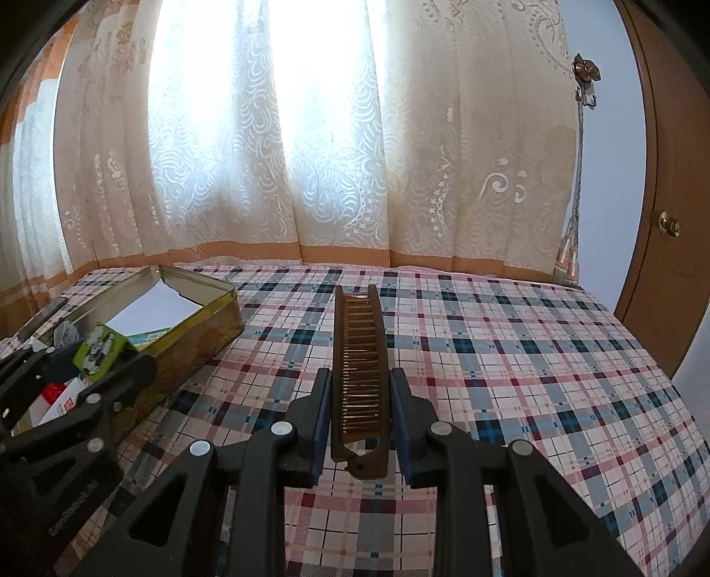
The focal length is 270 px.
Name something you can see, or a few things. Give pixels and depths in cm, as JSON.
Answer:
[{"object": "tin", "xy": [213, 320], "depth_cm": 23.3}, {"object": "brown folding comb", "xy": [357, 355], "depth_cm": 12.3}]

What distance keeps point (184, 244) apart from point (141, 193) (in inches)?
5.89

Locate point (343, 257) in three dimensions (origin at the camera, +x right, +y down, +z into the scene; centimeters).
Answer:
(-2.4, -7.8, 43.9)

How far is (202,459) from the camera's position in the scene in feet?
0.194

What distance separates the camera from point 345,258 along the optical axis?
17.29 inches

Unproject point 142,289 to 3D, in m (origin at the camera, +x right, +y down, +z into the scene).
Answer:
(-0.314, -0.024, 0.306)

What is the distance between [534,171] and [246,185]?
45.1 cm

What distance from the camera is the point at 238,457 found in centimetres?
6.7

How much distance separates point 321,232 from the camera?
1.376 feet

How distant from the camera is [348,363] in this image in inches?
4.75

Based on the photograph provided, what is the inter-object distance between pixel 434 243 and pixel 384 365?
334 mm

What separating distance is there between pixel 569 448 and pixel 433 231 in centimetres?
34.6

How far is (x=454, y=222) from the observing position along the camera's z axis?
38.6cm

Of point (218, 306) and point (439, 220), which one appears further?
point (439, 220)

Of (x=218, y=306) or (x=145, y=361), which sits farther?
(x=218, y=306)

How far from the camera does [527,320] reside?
30.7 cm

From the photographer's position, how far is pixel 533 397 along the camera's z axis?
0.651ft

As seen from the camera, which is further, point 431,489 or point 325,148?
point 325,148
